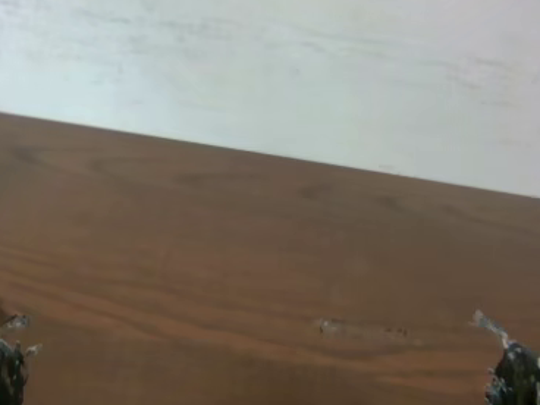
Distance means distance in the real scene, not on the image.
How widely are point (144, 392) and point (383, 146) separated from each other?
431mm

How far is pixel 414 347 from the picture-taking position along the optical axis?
34.9 centimetres

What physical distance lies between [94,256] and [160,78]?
10.93 inches

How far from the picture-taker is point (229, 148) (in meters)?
0.620

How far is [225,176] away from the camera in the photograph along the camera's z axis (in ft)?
1.805

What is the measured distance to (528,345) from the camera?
0.368 m

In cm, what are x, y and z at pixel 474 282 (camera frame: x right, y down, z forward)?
(18.4, 7.2, 43.5)

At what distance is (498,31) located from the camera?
53.6cm

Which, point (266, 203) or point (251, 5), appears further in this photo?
point (251, 5)

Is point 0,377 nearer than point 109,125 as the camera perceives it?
Yes

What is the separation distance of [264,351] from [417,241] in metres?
0.228

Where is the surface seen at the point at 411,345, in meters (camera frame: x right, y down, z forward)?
(0.104, 0.105, 0.351)

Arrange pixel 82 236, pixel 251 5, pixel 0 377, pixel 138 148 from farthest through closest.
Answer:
pixel 138 148 > pixel 251 5 > pixel 82 236 > pixel 0 377

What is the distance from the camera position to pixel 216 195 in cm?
50.9

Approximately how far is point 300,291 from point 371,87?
0.293m

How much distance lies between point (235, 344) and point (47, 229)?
0.678 ft

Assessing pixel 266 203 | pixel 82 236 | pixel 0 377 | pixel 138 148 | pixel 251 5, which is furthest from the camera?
pixel 138 148

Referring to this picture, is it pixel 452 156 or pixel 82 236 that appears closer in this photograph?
pixel 82 236

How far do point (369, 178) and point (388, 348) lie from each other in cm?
29.3

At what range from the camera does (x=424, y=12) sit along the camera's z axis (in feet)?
1.747

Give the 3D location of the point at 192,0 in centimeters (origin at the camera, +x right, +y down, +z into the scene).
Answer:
(-8.7, -22.7, 54.2)

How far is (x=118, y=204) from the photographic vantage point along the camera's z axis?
0.465m

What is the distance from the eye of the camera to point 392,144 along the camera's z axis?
0.602 meters
